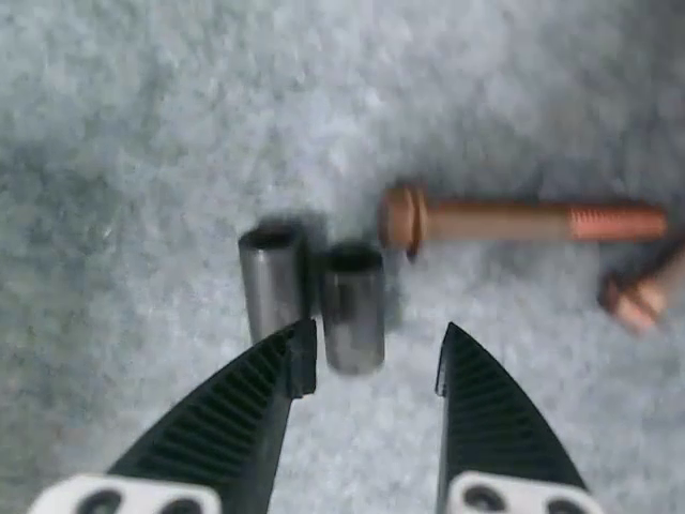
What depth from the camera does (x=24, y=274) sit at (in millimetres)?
144

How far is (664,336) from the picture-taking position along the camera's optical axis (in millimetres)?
154

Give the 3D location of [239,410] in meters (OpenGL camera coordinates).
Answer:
(-0.023, -0.030, -0.096)

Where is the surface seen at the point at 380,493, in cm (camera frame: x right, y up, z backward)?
(1.1, -9.3, -19.2)

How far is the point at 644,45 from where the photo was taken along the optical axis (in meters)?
0.11

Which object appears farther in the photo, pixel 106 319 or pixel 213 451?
pixel 106 319

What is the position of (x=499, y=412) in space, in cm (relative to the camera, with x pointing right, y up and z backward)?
(2.8, -3.0, -9.4)

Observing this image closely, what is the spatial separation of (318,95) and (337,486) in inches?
5.83

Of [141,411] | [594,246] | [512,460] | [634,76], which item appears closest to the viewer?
[512,460]

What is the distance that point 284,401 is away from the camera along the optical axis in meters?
0.11

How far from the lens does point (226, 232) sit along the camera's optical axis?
13.7 centimetres

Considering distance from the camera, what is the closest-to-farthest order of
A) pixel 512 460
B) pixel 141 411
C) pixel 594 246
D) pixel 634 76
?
pixel 512 460 → pixel 634 76 → pixel 594 246 → pixel 141 411

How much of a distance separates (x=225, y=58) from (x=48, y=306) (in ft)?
0.32

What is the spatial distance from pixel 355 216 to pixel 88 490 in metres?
0.09

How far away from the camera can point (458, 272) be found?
5.64 inches

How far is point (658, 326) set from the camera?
0.15m

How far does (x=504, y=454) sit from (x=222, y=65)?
104mm

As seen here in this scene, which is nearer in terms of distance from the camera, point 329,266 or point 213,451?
point 213,451

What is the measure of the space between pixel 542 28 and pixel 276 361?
99 millimetres

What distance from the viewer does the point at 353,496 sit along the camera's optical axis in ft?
0.63

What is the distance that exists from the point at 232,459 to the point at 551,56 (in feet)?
0.37

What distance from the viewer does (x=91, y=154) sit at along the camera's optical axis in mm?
127
